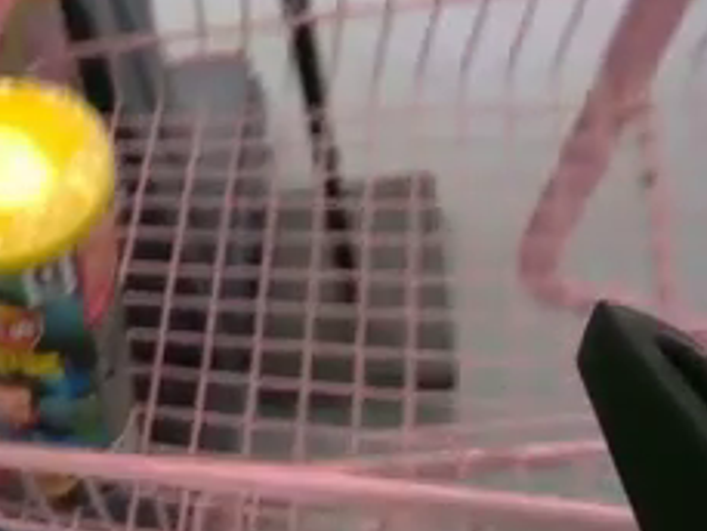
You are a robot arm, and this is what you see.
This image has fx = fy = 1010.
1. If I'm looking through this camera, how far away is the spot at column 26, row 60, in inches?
about 22 in
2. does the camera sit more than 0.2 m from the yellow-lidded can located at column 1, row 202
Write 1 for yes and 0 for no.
1
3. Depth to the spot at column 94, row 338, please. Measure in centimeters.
about 35 cm
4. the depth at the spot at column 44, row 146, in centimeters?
about 30 cm
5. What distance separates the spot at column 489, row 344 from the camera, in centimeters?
about 122 cm
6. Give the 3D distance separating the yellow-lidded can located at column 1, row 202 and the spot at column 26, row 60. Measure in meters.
about 0.29 m
